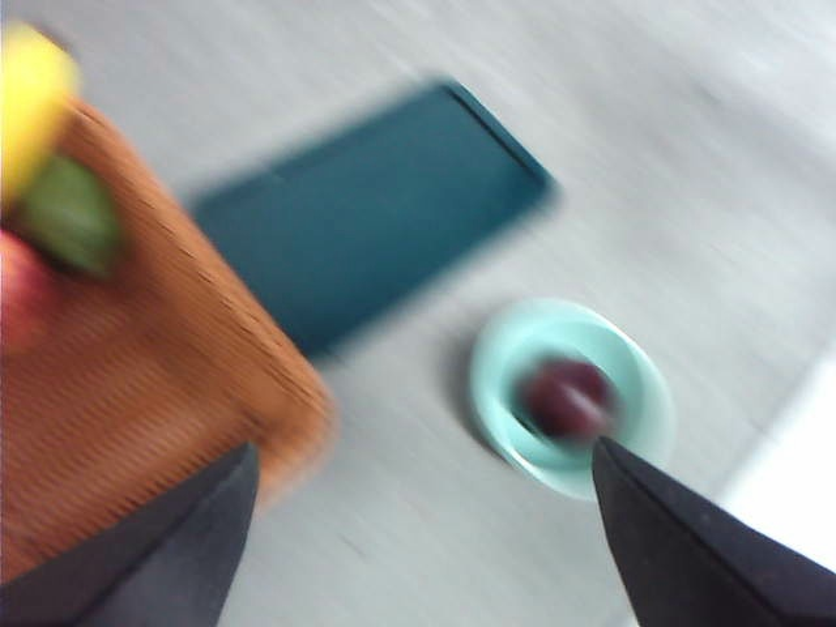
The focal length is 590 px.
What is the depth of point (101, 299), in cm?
38.1
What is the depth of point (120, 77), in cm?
46.8
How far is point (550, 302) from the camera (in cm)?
46.5
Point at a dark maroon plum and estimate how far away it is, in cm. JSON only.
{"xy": [567, 399], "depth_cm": 37.5}
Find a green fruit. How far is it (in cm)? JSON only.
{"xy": [68, 218], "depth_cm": 34.6}
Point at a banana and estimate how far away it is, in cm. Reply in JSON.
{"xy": [39, 72], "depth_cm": 33.0}
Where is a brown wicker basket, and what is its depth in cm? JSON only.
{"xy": [161, 369], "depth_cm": 37.1}
